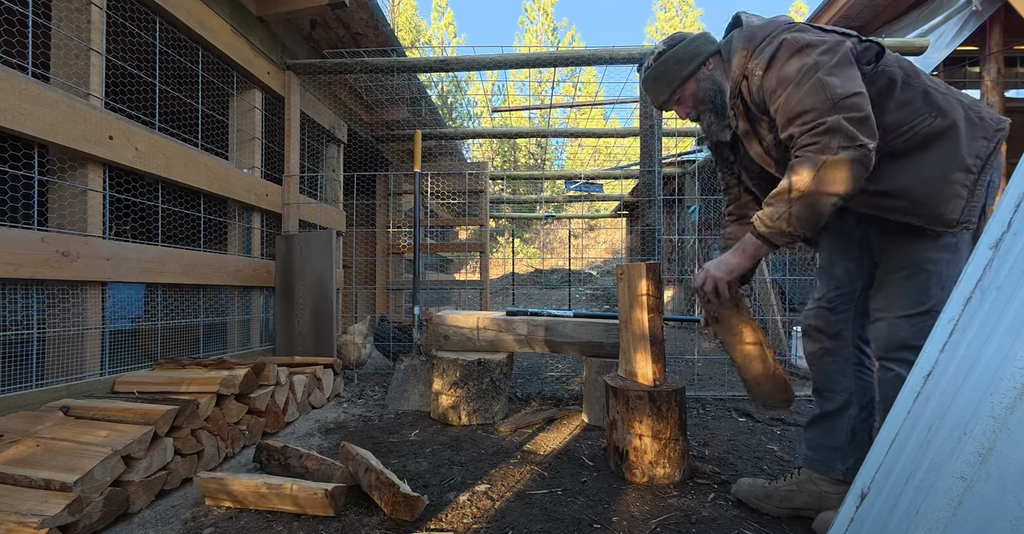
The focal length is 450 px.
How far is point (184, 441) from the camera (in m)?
1.868
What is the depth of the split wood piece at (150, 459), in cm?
170.4
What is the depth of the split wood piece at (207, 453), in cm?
197.8
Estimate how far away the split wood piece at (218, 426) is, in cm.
206.4
